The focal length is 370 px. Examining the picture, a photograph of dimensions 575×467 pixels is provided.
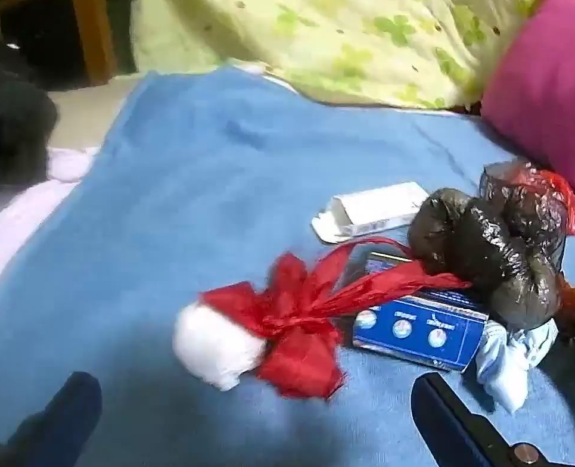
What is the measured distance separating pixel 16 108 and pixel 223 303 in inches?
20.86

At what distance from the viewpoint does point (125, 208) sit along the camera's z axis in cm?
40.7

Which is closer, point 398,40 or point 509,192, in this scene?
point 509,192

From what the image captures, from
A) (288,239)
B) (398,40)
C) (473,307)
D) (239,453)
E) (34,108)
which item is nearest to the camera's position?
(239,453)

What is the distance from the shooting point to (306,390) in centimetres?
17.8

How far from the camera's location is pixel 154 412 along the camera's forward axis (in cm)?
18.8

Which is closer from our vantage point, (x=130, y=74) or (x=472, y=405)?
(x=472, y=405)

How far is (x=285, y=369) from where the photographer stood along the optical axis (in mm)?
180

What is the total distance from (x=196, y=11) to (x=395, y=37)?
0.492 meters

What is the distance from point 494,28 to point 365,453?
927 millimetres

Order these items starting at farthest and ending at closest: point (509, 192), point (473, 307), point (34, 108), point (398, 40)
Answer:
point (398, 40), point (34, 108), point (509, 192), point (473, 307)

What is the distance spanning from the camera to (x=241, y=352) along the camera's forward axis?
19.4cm

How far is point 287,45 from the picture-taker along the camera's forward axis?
75.8 cm

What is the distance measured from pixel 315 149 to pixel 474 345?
1.241ft

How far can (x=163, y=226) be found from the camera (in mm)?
365

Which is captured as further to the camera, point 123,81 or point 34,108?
point 123,81

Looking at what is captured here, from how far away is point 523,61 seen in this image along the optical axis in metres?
0.494

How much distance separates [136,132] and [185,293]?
38.3 cm

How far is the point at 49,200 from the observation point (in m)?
0.474

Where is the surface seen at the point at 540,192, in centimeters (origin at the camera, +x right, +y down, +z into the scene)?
(17.0, -3.2, 20.2)

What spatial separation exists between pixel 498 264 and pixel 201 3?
2.845 feet

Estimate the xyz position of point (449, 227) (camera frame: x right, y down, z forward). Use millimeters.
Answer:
(100, -6, 210)

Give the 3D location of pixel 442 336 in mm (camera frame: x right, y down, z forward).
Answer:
(91, 57, 192)
